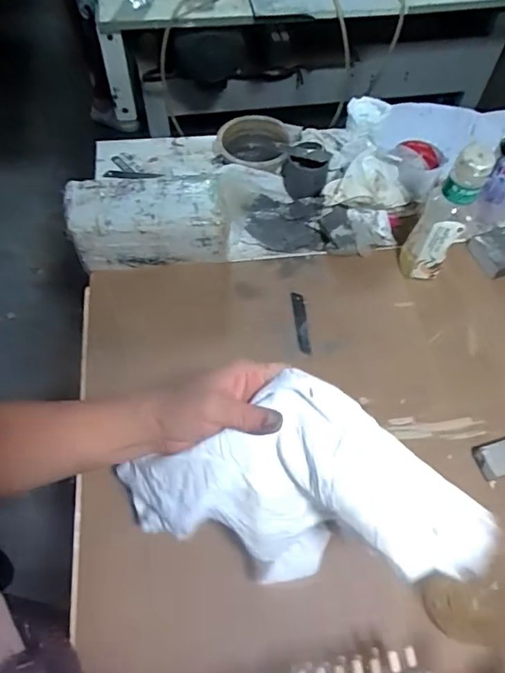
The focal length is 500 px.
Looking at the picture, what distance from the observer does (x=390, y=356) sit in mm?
665

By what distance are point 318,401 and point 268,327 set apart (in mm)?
329

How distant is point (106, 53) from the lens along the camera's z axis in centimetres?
119.9

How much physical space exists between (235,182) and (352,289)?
0.276m

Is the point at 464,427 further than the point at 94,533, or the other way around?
the point at 464,427

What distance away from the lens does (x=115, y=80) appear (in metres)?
1.235

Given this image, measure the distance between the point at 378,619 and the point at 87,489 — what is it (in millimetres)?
334

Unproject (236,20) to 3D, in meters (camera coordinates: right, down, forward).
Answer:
(-0.036, -0.700, 1.118)

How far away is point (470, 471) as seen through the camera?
23.61 inches

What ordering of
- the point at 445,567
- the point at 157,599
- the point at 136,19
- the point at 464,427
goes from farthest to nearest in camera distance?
the point at 136,19
the point at 464,427
the point at 157,599
the point at 445,567

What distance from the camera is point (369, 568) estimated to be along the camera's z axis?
0.530m

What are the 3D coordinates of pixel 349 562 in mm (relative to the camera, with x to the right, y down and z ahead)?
(103, 241, 538)

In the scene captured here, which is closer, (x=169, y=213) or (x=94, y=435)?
(x=94, y=435)

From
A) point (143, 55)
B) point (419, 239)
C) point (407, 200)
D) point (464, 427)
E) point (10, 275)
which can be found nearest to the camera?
point (464, 427)

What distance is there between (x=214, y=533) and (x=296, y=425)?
0.803ft

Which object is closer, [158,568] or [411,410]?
[158,568]

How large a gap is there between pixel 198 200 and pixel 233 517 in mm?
434

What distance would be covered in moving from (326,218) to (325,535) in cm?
46.5

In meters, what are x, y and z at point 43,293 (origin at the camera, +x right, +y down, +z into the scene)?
(-0.795, -0.165, 1.918)

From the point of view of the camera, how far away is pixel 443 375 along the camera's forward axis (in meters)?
0.656

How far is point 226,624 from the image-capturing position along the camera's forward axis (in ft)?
1.691

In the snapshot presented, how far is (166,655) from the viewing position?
50.5 cm

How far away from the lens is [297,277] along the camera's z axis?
73.6 cm
